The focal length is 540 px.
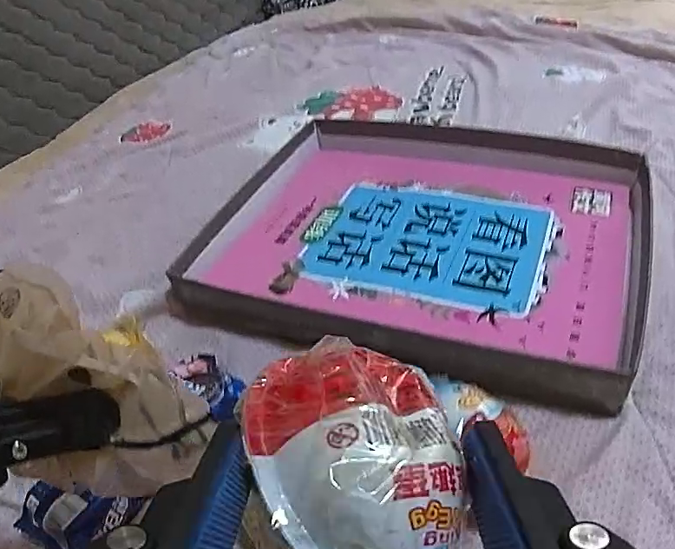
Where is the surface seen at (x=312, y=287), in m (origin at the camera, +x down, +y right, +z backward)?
(0.008, -0.017, -0.359)

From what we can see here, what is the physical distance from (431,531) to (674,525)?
0.566 feet

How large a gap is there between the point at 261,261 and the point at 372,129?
0.561 ft

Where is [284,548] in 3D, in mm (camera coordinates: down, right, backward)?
(56, -11, -98)

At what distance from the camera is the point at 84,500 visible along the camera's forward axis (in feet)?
0.746

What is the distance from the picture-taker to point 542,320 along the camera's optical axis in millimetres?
299

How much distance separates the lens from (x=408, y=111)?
541 mm

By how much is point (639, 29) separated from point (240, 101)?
64.6 cm

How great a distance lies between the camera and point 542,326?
296 millimetres

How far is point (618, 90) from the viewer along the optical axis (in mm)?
510

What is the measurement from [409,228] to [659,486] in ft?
0.811

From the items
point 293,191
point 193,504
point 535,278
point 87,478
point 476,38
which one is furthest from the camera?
point 476,38

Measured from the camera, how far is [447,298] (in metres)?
0.328

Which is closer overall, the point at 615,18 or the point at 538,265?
the point at 538,265

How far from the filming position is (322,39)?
2.624 feet

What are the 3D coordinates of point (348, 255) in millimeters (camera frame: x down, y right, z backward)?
(-13, 8, -377)

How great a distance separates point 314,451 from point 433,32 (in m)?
0.786

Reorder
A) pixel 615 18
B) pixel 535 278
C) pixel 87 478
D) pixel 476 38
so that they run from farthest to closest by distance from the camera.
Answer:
pixel 615 18 > pixel 476 38 > pixel 535 278 > pixel 87 478

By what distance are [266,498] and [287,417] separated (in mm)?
18

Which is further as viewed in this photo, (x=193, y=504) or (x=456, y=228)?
(x=456, y=228)

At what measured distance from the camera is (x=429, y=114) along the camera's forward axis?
531 millimetres

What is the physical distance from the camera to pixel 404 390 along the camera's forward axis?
11.5cm

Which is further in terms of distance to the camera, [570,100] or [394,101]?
[394,101]
